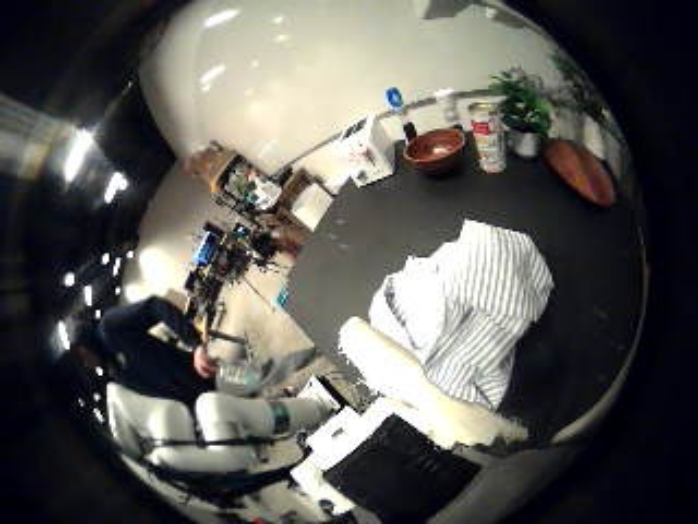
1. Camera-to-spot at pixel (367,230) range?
0.489 m
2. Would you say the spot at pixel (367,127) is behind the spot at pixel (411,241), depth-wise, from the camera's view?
yes
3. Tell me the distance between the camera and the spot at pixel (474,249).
0.211 m
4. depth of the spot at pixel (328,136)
0.858 m
